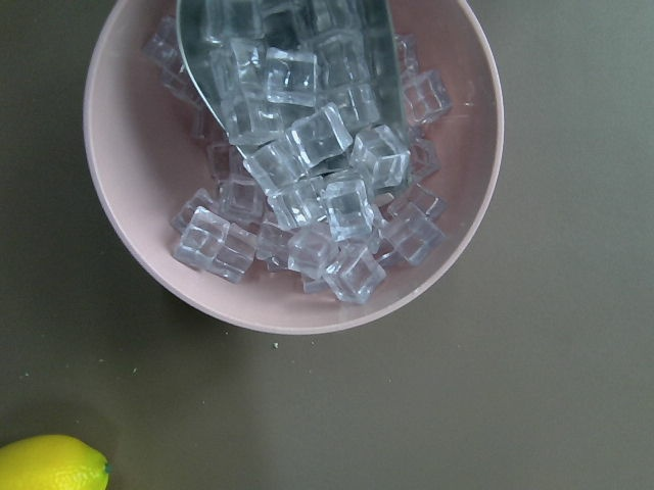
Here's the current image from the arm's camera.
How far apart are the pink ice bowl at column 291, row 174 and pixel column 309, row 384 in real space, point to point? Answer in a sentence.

From the pink ice bowl at column 291, row 174 to pixel column 309, row 384 it is 165 millimeters.

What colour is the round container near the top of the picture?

Pale pink

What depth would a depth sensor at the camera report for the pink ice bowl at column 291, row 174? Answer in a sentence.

From where the picture was taken, the pink ice bowl at column 291, row 174 is about 240 millimeters away.

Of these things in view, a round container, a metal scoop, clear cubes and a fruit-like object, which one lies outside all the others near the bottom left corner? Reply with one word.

Fruit

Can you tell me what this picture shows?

A pink bowl of clear ice-like cubes with a metal scoop in it sits on a grey-brown surface, with a yellow lemon-like object at the lower left.

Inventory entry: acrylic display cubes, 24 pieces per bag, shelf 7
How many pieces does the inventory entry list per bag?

24 pieces

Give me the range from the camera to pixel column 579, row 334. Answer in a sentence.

Relative to the camera, pixel column 579, row 334 sits at a depth of 340 millimeters.

